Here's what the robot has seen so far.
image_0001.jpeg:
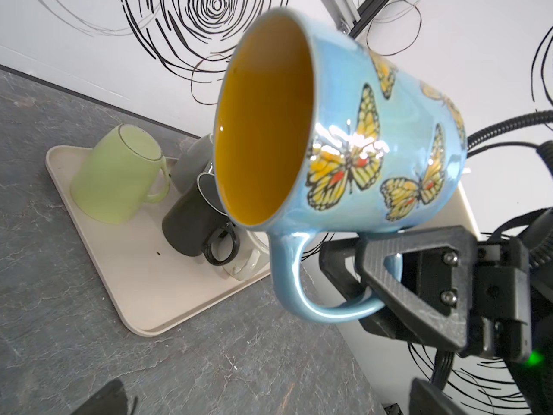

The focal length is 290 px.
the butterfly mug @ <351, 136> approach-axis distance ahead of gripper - 4.4 centimetres
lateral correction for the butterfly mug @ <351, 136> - right
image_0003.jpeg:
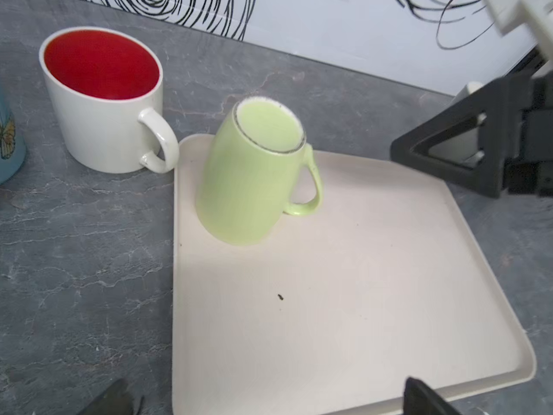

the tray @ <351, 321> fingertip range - 20.1 centimetres
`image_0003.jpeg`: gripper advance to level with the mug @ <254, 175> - 14.3 centimetres
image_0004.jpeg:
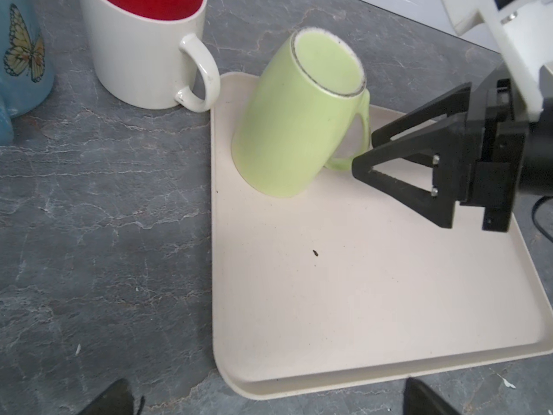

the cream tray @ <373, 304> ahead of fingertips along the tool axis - 14.0 centimetres
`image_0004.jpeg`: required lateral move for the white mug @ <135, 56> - left
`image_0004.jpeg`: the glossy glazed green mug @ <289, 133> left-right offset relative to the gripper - right 1.4 centimetres
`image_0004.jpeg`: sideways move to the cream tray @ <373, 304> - right 9.4 centimetres
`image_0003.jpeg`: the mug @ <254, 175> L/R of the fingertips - left
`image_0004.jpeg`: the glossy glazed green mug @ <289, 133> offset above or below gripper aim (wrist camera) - up 4.9 centimetres
